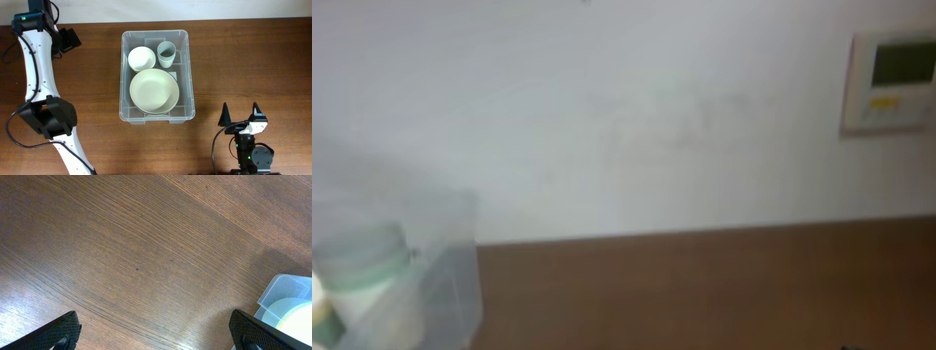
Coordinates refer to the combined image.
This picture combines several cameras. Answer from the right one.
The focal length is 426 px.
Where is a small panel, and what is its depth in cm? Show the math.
Location: (901, 75)
Opposite edges: (897, 33), (897, 128)
Span in pixels = 128 - 33 = 95 px
Actual span ≈ 12.6 cm
Depth = focal length * actual span / span in pixels = 426 * 12.6 / 95 = 56.5 cm
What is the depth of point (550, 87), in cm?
56.5
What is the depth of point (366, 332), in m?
0.233
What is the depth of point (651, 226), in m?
0.644
